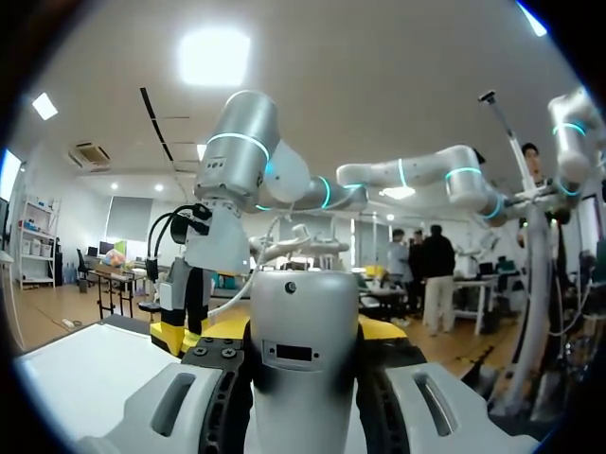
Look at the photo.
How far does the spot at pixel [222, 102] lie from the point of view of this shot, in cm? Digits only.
172.6
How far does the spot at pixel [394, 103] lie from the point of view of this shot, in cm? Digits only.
170.4
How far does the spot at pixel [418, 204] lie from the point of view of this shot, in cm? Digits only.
428.5
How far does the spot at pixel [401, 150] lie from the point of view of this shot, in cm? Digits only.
257.8
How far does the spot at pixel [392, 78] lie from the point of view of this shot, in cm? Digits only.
137.0
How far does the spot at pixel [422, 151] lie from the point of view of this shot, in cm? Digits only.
249.7
